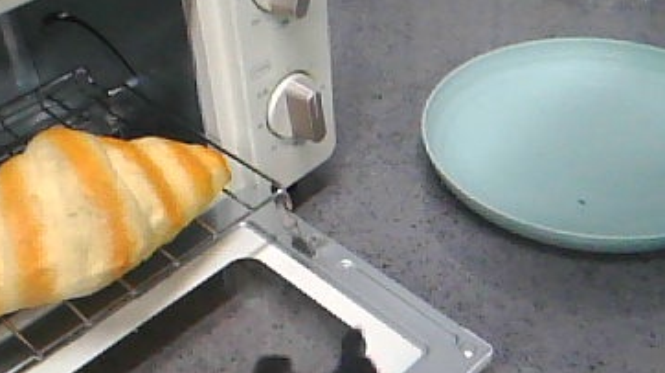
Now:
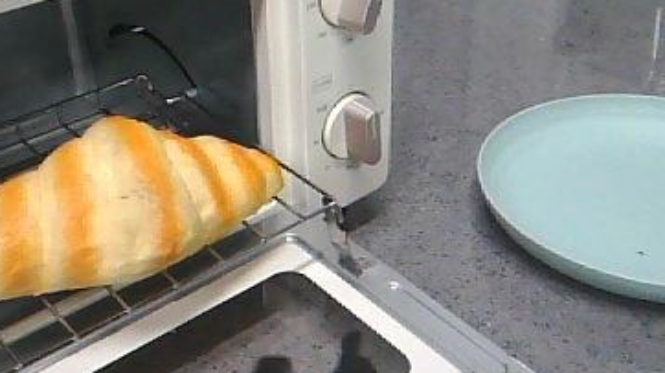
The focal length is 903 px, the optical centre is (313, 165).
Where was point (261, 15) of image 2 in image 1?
[193, 7]
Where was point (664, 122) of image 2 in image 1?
[600, 63]
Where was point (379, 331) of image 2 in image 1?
[334, 311]
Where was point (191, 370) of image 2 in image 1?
[158, 361]
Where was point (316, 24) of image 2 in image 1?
[249, 12]
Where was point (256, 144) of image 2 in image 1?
[200, 133]
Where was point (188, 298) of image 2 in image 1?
[147, 296]
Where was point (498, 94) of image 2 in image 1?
[440, 43]
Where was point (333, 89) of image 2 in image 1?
[272, 72]
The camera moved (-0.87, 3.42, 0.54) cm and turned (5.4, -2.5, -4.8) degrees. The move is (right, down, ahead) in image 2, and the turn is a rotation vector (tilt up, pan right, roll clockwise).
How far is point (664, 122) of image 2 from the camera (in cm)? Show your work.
Same point in image 1: (600, 63)
Lens distortion: small
Without the rotation = (600, 63) rotated by (-5.4, 2.5, 4.8) degrees = (647, 174)
Disparity in y = 174 - 122 = 52 px
Pixels from centre = 174 - 165 = 9 px
Depth = (focal length · move down - pixels from centre · move ahead) / disparity = (903 · 3.42 - 9 · 0.54) / 52 = (3088.26 - 4.86) / 52 = 3083.4 / 52 = 59.3 cm
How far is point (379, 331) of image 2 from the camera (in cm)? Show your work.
Same point in image 1: (334, 311)
Lens distortion: small
Without the rotation = (334, 311) rotated by (-5.4, 2.5, 4.8) degrees = (358, 403)
Disparity in y = 403 - 331 = 72 px
Pixels from centre = 403 - 165 = 238 px
Depth = (focal length · move down - pixels from centre · move ahead) / disparity = (903 · 3.42 - 238 · 0.54) / 72 = (3088.26 - 128.52) / 72 = 2959.74 / 72 = 41.1 cm
